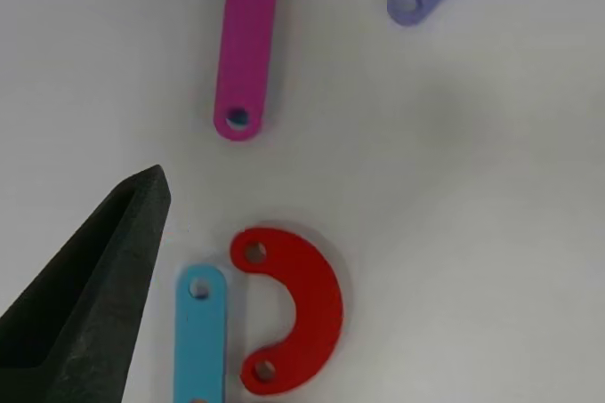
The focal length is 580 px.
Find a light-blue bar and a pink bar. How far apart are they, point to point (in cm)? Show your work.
Light-blue bar: at (198, 389), depth ≈ 23.5 cm
Pink bar: at (251, 7), depth ≈ 23.0 cm
Difference across the image ≈ 15.6 cm
Depth difference = 23.5 − 23.0 = 0.5 cm
Total distance = √(difference across the image² + depth difference²) = √(15.6² + 0.5²) = 15.6 cm
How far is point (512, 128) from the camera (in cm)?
25.2
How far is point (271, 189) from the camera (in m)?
0.247
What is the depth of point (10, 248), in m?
0.241
